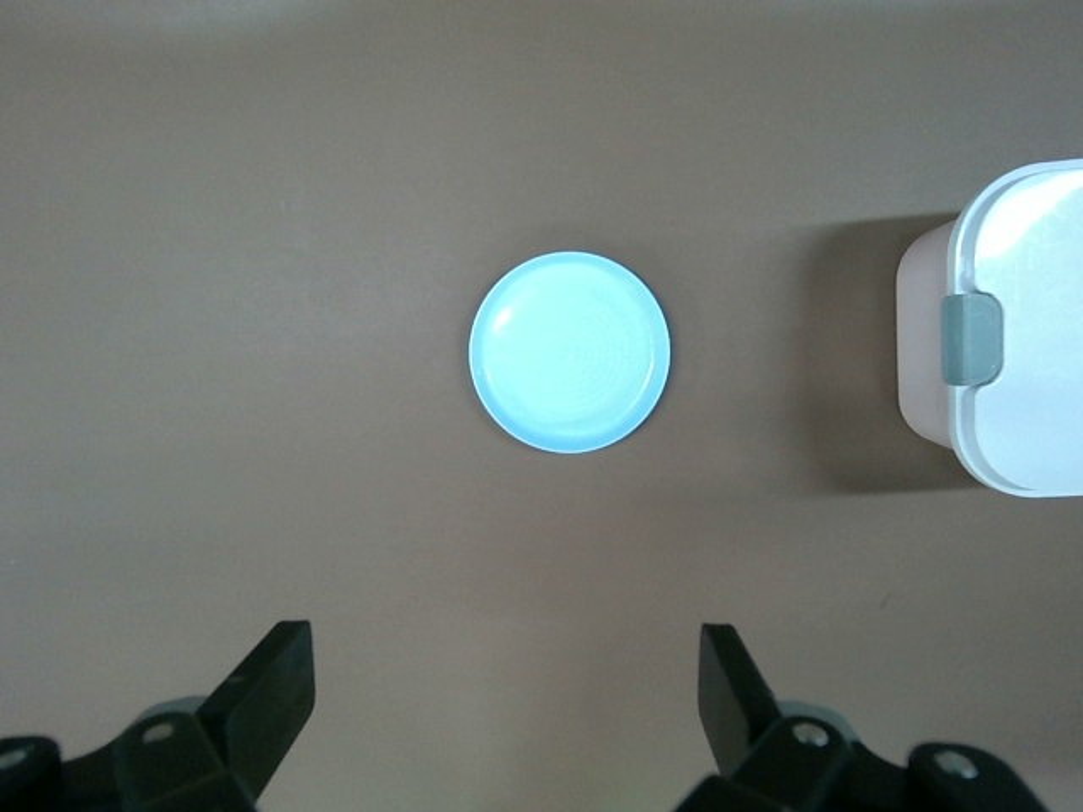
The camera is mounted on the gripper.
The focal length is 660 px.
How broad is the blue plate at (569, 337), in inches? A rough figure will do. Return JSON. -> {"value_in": 7}
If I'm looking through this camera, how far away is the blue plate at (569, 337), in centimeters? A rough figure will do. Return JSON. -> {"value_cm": 62}
